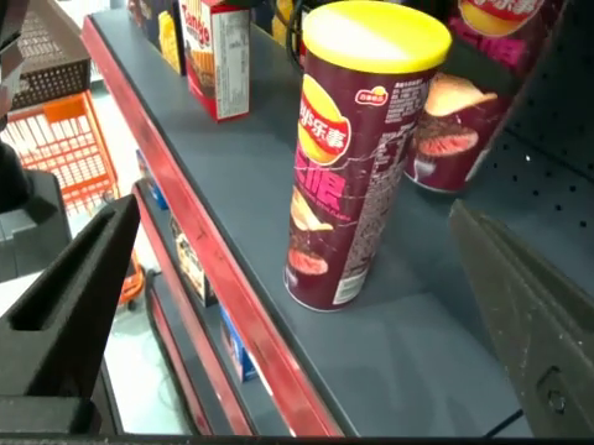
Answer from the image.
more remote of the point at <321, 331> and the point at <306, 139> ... point at <321, 331>
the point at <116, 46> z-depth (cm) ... 61
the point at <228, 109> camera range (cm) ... 49
